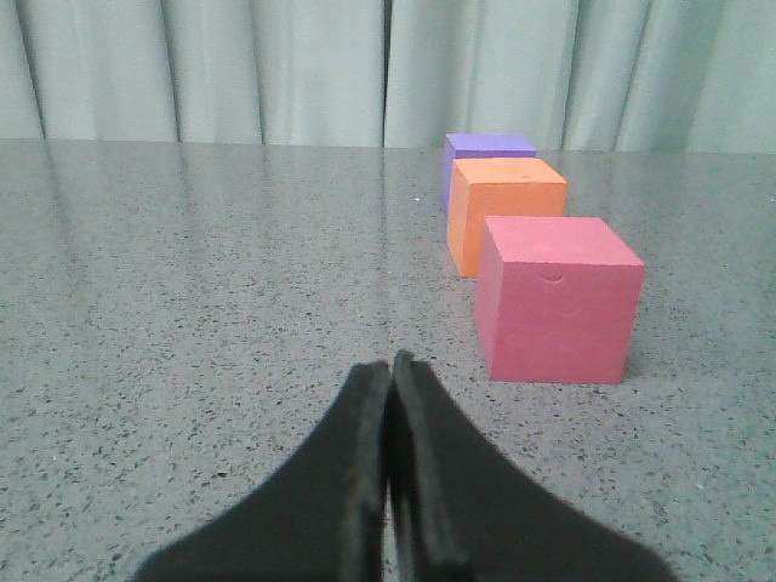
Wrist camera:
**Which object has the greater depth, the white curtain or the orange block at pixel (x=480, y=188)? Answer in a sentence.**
It's the white curtain.

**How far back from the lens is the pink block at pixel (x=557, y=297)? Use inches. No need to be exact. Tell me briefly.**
Somewhere near 10 inches.

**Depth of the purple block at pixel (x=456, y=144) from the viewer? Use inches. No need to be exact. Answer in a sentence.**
The camera is 18 inches from the purple block at pixel (x=456, y=144).

